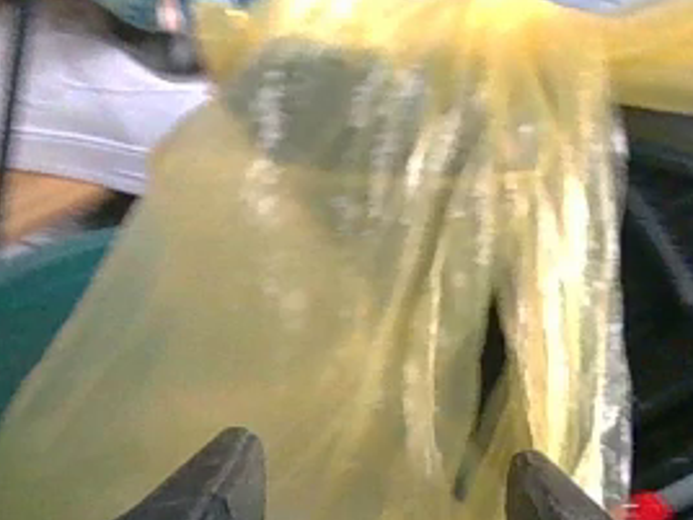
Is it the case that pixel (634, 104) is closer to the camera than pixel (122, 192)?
Yes
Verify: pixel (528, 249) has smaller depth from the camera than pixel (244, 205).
Yes
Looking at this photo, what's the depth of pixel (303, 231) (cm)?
17.3 cm
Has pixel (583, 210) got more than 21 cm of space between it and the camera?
No
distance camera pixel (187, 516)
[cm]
10.7 cm
